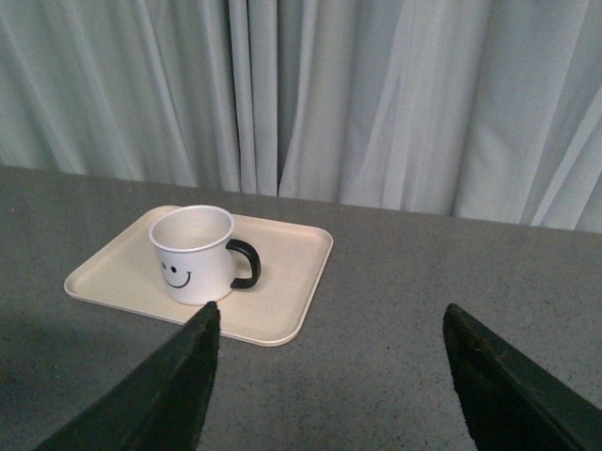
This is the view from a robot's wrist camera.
How long would a straight line from the point at (32,162) to the point at (578,33) be, in mm? Just the number. Answer: 983
Compute the depth of the point at (224,43) in camera coordinates. I need it in mm. Just the number. Answer: 553
Where along the depth axis is the point at (578,33), counting from the camera, in mm? Just the number. Answer: 417
How much distance separates the camera from the point at (569,224), in mm? Just the number. Answer: 566
Which sits closer to the camera, the point at (37,69) or the point at (465,26), in this frame? Answer: point at (465,26)
